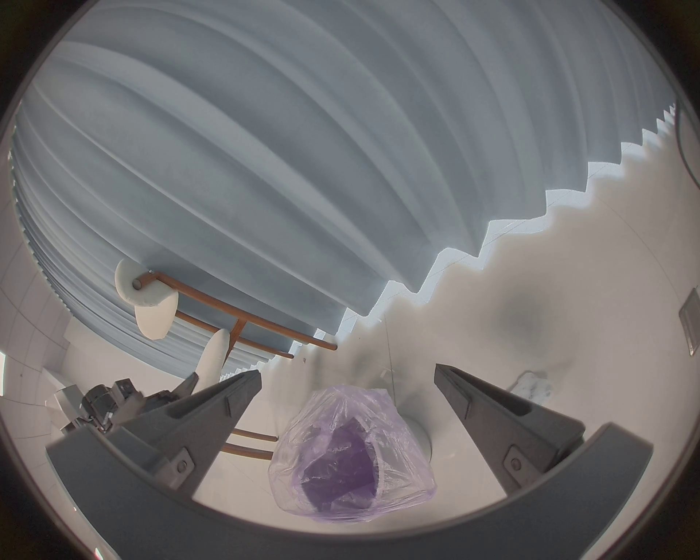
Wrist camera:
Which is further off, pixel column 416, row 203 or pixel column 354, row 256?
Pixel column 354, row 256
Tell me the distance from the viewpoint to pixel column 252, row 168. (in millimetres)
Roughly 360 mm
Has pixel column 233, row 330 got more than 400 mm of space between it and the camera? Reply YES or NO.
YES
From where this photo was taken, how far away is pixel column 360, row 349, in millimetres?
Roughly 614 mm
Distance of pixel column 493, row 251 from the lens, in millimetres?
Roughly 457 mm
Work out how far pixel column 360, row 349 is from pixel column 252, row 168. (in millimetres)
Roughly 606 mm
Where along the depth axis is pixel column 395, row 265, counting from the camera, in millimetres?
Roughly 476 mm
Please determine how far apart pixel column 354, row 256 and pixel column 233, row 330 are. (in millimetres)
Roughly 449 mm
